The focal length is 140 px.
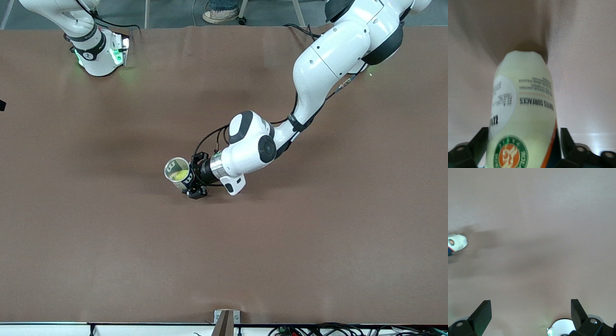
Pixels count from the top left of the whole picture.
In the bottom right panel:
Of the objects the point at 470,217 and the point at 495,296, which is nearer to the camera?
the point at 470,217

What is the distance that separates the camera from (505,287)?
69.3 cm

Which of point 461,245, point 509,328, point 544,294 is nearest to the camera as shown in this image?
point 461,245

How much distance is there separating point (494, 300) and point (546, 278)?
30.6cm

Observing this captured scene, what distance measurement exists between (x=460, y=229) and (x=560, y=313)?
639 mm

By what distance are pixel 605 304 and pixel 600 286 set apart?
0.106 m

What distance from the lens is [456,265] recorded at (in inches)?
27.62

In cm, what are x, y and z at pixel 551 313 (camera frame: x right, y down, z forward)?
(10.1, 31.7, 69.5)

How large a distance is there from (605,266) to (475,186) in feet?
2.171

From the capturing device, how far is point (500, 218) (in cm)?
60.2

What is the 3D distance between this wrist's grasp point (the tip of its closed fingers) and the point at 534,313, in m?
0.607

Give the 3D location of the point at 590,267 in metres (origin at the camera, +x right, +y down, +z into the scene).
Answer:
(0.267, 0.070, 0.596)

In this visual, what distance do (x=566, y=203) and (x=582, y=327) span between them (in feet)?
1.712

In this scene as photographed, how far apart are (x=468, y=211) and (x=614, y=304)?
2.645 ft

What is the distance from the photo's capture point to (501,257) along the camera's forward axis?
651 millimetres

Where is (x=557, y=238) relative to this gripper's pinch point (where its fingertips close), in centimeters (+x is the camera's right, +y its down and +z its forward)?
(11.3, -12.1, 42.1)

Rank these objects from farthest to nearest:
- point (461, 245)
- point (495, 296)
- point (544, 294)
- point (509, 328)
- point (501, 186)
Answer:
point (509, 328), point (495, 296), point (544, 294), point (461, 245), point (501, 186)

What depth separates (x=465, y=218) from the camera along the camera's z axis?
62.7 centimetres

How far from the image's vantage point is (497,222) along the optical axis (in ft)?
1.995

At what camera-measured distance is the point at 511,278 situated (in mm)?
672

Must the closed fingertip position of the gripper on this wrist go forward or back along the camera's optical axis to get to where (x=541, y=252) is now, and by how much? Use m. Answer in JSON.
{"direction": "forward", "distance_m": 0.450}

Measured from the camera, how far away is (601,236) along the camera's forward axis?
553mm

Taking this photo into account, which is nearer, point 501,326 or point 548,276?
point 548,276

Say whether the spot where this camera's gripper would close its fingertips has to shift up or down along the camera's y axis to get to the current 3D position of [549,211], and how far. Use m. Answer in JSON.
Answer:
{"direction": "up", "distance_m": 0.229}

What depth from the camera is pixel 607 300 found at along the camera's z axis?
62.6 cm

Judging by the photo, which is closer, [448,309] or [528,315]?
[528,315]

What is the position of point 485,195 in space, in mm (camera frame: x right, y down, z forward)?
(-197, -241, 584)
